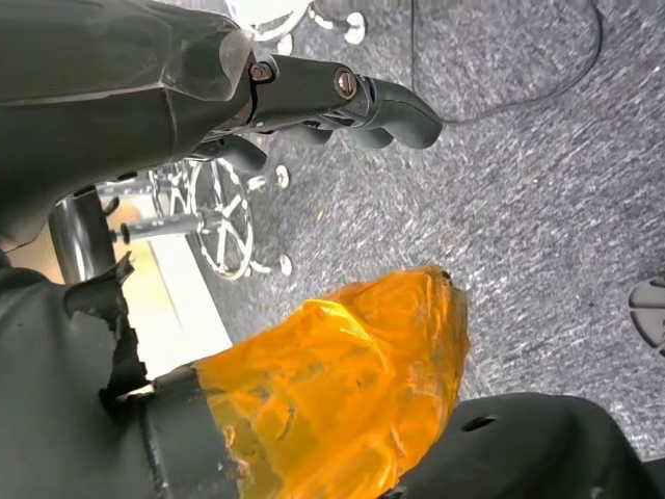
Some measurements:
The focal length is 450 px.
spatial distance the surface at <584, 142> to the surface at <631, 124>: 5.1 cm
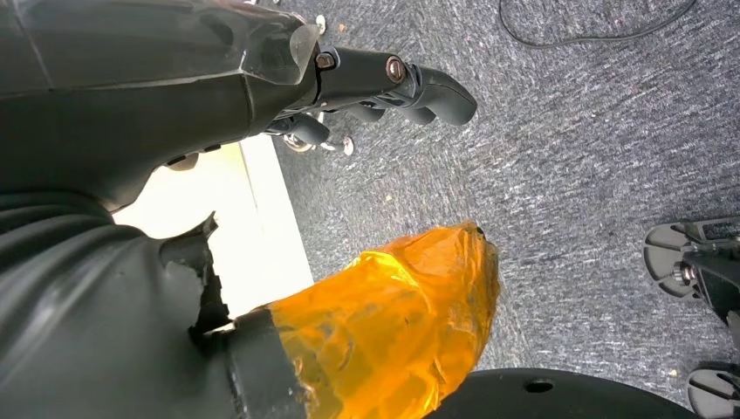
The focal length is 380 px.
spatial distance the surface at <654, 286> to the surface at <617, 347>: 12.3 cm
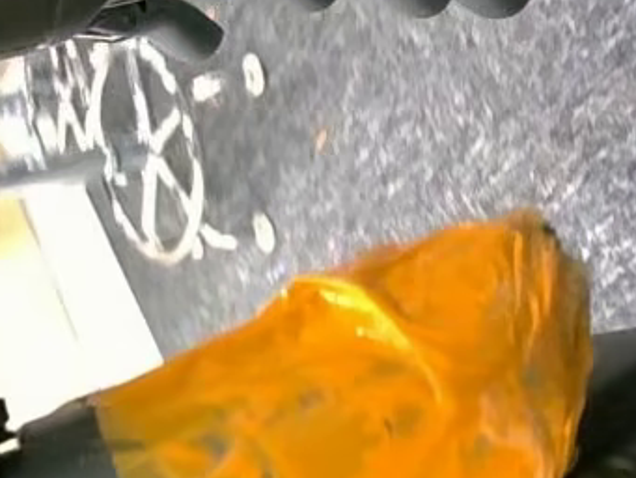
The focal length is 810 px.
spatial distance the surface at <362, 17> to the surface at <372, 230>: 24.3 cm
